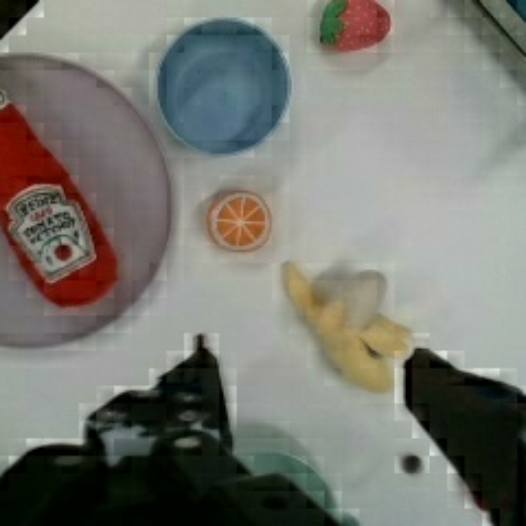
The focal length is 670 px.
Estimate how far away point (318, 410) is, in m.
0.584
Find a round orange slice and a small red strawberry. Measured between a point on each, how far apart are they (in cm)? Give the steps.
Round orange slice: at (237, 213), depth ~ 57.9 cm
Small red strawberry: at (353, 33), depth ~ 57.8 cm
Difference across the image ~ 18.2 cm
Depth difference = 57.9 - 57.8 = 0.1 cm
Distance = sqrt(difference across the image**2 + depth difference**2) = sqrt(18.2**2 + 0.1**2) = 18.2 cm
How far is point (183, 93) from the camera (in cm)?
57.6
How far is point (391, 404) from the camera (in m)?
0.586
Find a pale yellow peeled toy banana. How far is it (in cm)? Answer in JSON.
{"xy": [345, 340], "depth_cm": 57.5}
